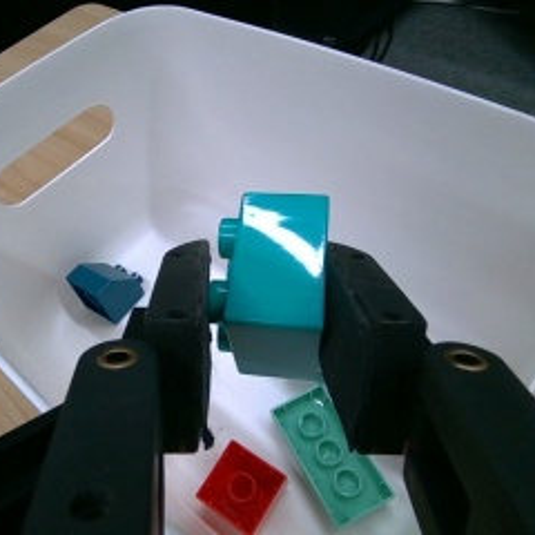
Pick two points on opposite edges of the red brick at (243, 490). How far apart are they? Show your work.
Physical size: about 3.1 cm
Edges: (213, 470), (270, 508)
Size in pixels = sqrt((270 - 213)^2 + (508 - 470)^2) = 69 px
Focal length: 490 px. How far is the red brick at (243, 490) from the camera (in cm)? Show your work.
Distance = focal length * physical size / size in pixels = 490 * 3.1 / 69 = 22.0 cm
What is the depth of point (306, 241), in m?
0.101
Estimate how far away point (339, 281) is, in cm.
8.9
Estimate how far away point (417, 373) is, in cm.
7.5
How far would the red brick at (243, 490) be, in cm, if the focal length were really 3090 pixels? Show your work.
Distance = focal length * physical size / size in pixels = 3090 * 3.1 / 69 = 138.8 cm
